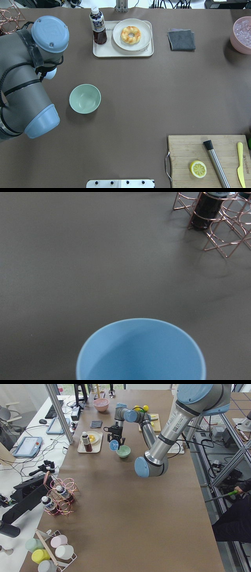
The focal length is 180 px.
1. Estimate the camera's range to the copper rack at column 221, row 229. In inches, please. Number only.
20
2. For this image, determine the depth of the spot at pixel column 177, row 251. In inches, please. Number only.
18
3. How far into the scene is the spot at pixel column 17, row 203, counting from the camera? In inches, please. Number only.
21
4. Checking: how far is the spot at pixel column 32, row 243 from my camera right now? In inches, please. Number only.
18
5. What distance separates the spot at pixel column 142, row 258 from the camera? In inches, please. Number only.
18
6. Relative to the spot at pixel column 241, row 352, how far back does the spot at pixel column 218, row 285 sit? In inches, please. Number only.
3
